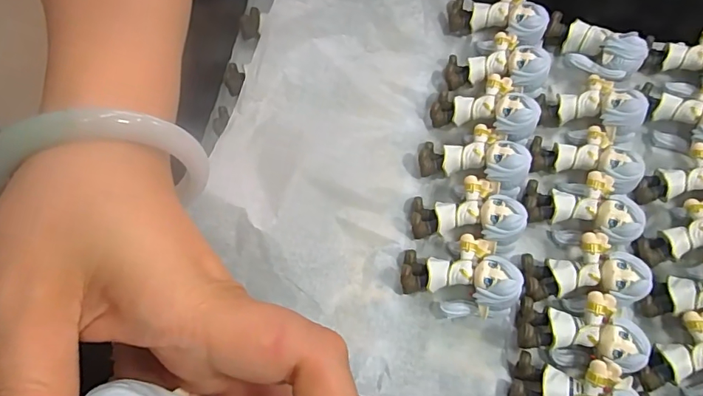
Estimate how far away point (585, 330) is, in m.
0.229
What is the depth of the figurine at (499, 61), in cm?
29.7
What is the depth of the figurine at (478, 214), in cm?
26.4
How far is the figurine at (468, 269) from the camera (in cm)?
25.1
